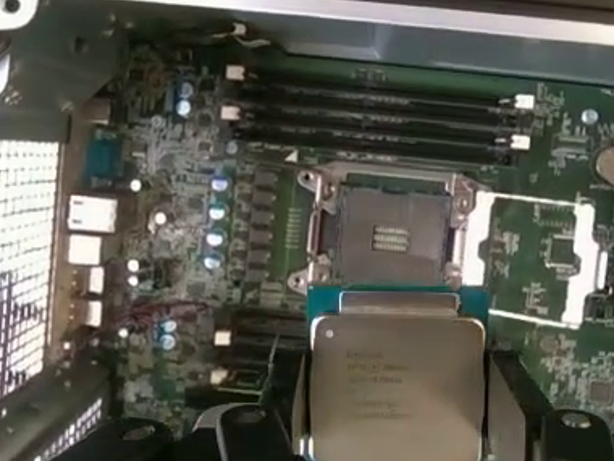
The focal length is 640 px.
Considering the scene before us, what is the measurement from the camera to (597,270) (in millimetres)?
302

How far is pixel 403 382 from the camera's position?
15.9 cm

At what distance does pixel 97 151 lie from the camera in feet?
1.099

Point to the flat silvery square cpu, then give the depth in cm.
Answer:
(395, 403), 16.0 cm

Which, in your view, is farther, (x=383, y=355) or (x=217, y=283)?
(x=217, y=283)

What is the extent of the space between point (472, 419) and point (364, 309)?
0.124 feet

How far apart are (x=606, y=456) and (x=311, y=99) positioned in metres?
0.262

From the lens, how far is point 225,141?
0.341 meters

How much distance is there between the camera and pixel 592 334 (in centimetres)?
34.2

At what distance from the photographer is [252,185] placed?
0.342 m

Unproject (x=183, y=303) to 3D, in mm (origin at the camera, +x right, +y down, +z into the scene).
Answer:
(-66, 38, 351)

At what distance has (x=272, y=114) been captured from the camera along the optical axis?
335 millimetres

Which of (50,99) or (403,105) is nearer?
(50,99)

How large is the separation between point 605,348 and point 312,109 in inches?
8.05

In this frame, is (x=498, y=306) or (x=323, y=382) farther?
(x=498, y=306)

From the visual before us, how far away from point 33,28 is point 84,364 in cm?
19.3

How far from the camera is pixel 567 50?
0.831ft

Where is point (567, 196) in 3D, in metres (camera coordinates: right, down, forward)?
(0.140, -0.018, 0.333)
